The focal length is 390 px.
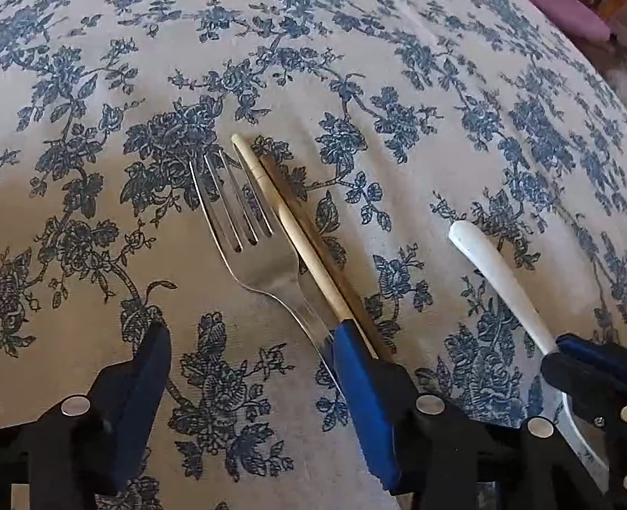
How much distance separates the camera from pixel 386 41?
0.237 metres

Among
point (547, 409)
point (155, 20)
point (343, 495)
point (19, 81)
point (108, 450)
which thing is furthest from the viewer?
point (155, 20)

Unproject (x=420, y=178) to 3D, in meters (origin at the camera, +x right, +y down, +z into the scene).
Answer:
(0.053, -0.036, 0.184)

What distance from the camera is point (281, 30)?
0.224 meters

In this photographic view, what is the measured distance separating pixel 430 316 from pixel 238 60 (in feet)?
0.562

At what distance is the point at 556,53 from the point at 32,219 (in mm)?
449

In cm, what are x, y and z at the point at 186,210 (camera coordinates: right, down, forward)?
(-5.2, -1.8, 15.4)

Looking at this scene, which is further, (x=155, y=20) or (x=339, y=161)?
(x=155, y=20)

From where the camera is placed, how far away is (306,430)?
0.411 ft

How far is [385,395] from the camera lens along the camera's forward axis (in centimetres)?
8.7

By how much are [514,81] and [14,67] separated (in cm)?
35.6

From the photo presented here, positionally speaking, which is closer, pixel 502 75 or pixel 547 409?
pixel 547 409

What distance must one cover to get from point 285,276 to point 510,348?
103 millimetres

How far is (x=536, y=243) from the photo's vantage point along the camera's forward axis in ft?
0.593

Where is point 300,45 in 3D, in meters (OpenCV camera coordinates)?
(-0.005, -0.130, 0.219)

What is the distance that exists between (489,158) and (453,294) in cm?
9.1

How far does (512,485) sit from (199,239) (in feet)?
0.440

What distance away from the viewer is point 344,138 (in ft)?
0.606

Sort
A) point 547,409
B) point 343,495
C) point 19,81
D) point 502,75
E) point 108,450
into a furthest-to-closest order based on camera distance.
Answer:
point 502,75
point 19,81
point 547,409
point 343,495
point 108,450

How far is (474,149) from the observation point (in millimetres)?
202

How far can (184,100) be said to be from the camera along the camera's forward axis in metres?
0.182

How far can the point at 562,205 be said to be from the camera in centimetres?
19.9

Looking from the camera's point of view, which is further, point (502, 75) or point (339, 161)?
point (502, 75)
